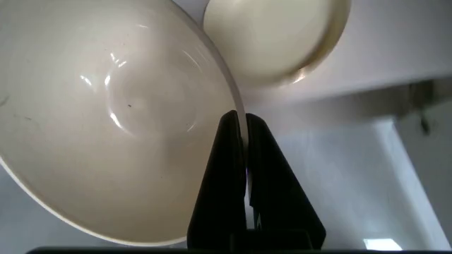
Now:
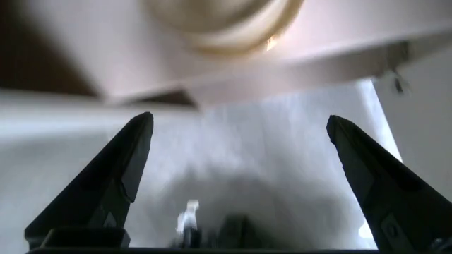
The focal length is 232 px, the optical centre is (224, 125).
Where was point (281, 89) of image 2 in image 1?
[299, 125]
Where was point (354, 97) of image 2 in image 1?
[372, 137]
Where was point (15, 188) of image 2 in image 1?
[14, 217]
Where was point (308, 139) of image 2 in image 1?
[324, 179]
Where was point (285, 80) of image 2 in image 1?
[303, 116]
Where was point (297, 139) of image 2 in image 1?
[313, 178]
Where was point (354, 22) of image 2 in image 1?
[391, 57]
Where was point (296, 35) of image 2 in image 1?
[329, 68]
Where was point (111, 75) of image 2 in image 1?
hidden
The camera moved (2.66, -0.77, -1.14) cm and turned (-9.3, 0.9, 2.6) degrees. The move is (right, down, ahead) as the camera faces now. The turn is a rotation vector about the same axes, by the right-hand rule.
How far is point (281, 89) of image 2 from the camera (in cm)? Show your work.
In image 1: (299, 125)
Lens distortion: small
Without the rotation = (299, 125) rotated by (9.3, -0.9, -2.6) degrees = (295, 84)
Parallax in x = 295 - 281 = 14 px
Pixels from centre = 295 - 224 = 71 px
Depth = (focal length × move right - pixels from centre × move ahead) / parallax = (232 × 2.66 - 71 × (-1.14)) / 14 = (617.12 - (-80.94)) / 14 = 698.06 / 14 = 49.9 cm
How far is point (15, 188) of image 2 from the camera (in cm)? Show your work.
In image 1: (14, 217)
Lens distortion: small
Without the rotation = (14, 217) rotated by (9.3, -0.9, -2.6) degrees = (22, 186)
Parallax in x = 22 - 15 = 7 px, too small to triangulate
Estimated depth ≈ 54.9 cm
